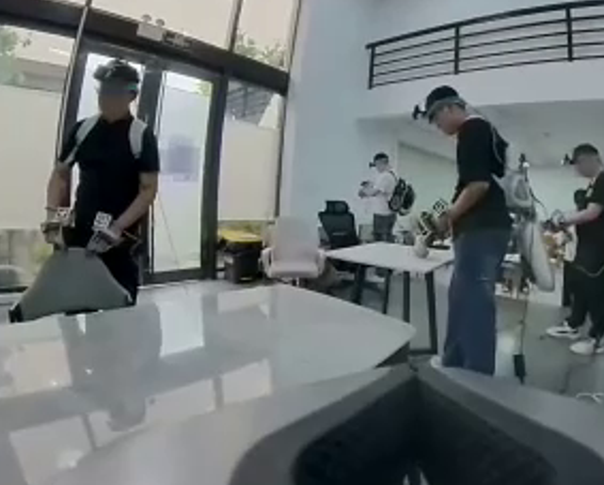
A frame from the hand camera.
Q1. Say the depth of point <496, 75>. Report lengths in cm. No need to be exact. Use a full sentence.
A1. The estimated depth of point <496, 75> from the camera is 306 cm.

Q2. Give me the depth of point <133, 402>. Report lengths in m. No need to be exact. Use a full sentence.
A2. The camera is separated from point <133, 402> by 0.58 m.

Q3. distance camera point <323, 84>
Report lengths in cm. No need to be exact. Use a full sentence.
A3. From the lens, point <323, 84> is about 435 cm away.

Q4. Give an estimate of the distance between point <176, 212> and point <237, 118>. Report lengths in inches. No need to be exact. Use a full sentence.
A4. The real-world distance between point <176, 212> and point <237, 118> is approximately 54 in.

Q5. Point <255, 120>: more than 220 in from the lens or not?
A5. No

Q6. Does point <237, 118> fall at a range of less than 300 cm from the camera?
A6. No

